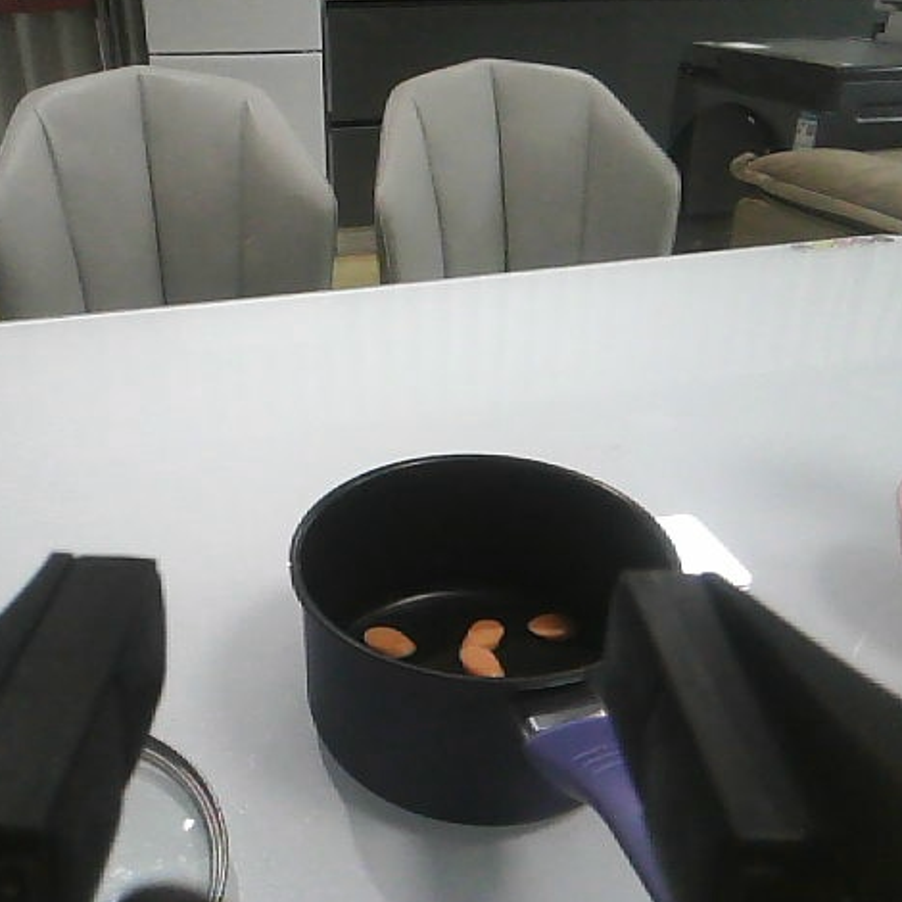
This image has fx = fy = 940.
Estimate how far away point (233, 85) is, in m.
1.378
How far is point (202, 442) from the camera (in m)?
0.694
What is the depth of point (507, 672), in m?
0.460
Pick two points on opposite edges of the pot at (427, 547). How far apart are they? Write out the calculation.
Real size ≈ 17.5 cm
Opposite edges: (458, 819), (495, 455)
Size in pixels = √((495 − 458)² + (819 − 455)²) = 366 px
